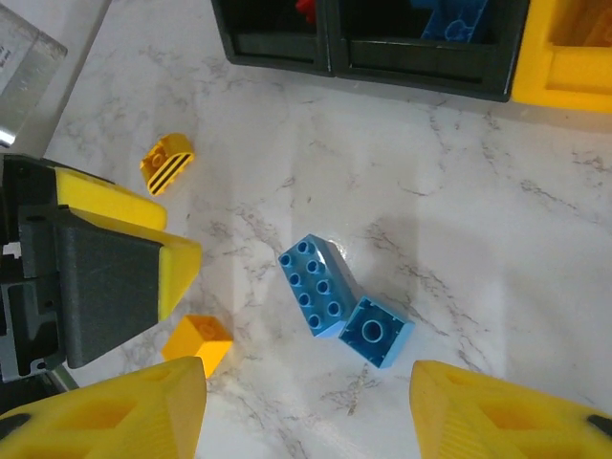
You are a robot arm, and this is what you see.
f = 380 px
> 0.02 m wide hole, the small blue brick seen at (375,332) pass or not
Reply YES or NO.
NO
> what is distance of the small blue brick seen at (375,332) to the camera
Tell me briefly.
Maybe 0.223 m.
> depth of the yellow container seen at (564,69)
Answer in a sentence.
It's about 0.181 m away.
